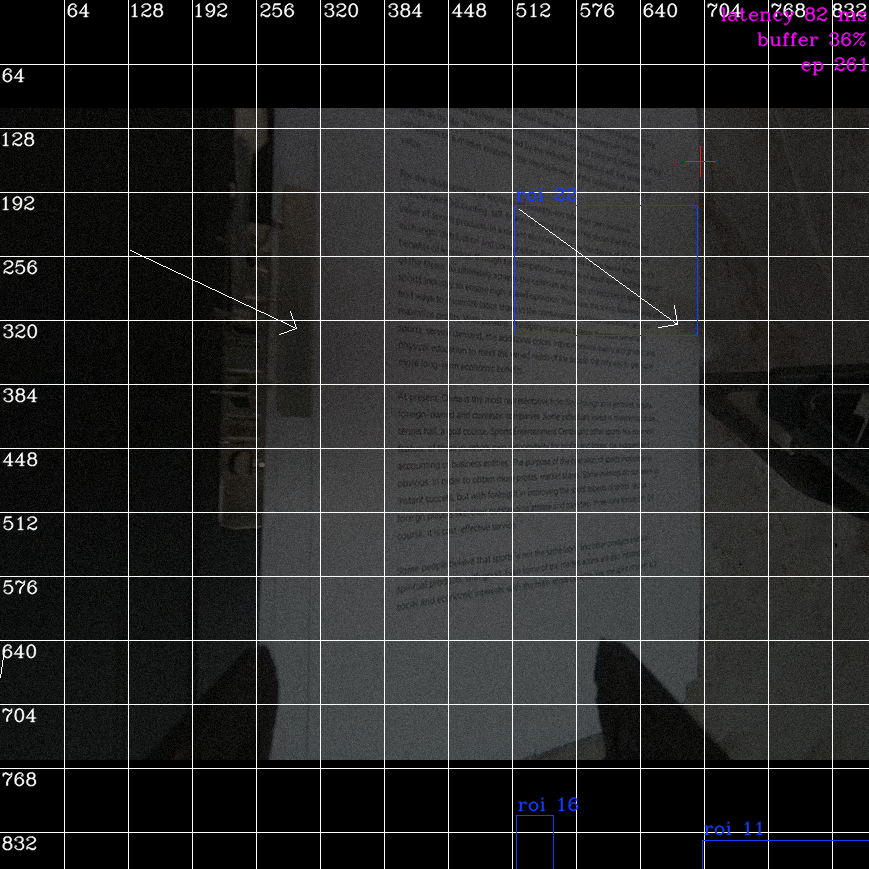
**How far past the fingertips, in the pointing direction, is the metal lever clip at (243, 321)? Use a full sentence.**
Projected onto the approach axis, the distance from the fingertips to the metal lever clip at (243, 321) comes to 0.093 metres.

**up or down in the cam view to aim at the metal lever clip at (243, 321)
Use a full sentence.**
To be aimed dead at the metal lever clip at (243, 321), I should move in my camera view up.

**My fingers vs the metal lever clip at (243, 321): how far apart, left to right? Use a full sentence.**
In the left-right direction, the metal lever clip at (243, 321) is displaced from the claw by 0.064 metres to the left.

